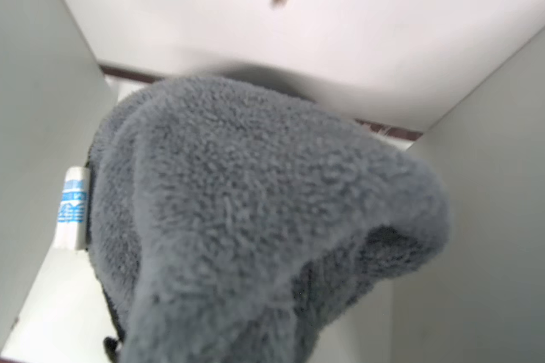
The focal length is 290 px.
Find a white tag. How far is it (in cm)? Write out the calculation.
Pixel: (73, 206)
Opposite edges: (69, 249), (73, 167)
Span in pixels = sqrt((73 - 69)^2 + (249 - 167)^2) = 82 px
Physical span: about 2.7 cm
Depth = focal length * physical span / span in pixels = 290 * 2.7 / 82 = 9.5 cm
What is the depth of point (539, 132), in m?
0.087
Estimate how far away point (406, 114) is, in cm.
13.8
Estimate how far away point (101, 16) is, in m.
0.128
